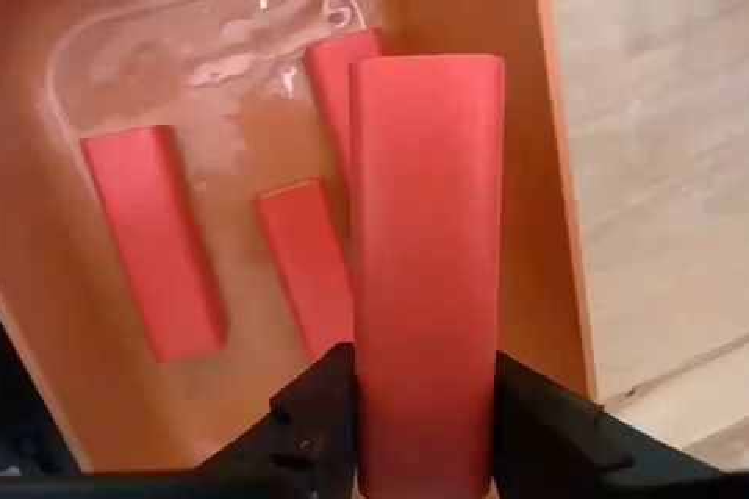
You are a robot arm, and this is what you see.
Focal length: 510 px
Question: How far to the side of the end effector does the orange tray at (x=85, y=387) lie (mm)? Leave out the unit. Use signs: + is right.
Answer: -93

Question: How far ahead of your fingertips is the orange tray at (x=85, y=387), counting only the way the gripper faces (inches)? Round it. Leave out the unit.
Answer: 1

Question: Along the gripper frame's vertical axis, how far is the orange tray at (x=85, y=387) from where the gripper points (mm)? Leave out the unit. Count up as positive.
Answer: -21

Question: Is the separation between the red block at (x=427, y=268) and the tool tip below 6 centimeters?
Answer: yes

